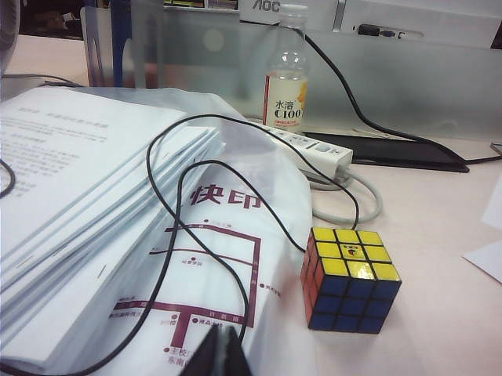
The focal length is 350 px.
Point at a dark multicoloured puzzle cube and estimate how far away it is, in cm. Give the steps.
Position in the image: (351, 281)
Edges: (346, 330), (354, 230)
Span in the image = √((354 − 346)² + (330 − 230)²) = 100 px
True span ≈ 7.8 cm
Depth = focal length × true span ÷ span in the image = 350 × 7.8 ÷ 100 = 27.3 cm
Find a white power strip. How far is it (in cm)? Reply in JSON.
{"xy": [326, 157], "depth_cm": 45.4}
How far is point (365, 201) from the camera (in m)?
0.456
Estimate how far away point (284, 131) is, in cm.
52.9
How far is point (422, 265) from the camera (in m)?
0.357
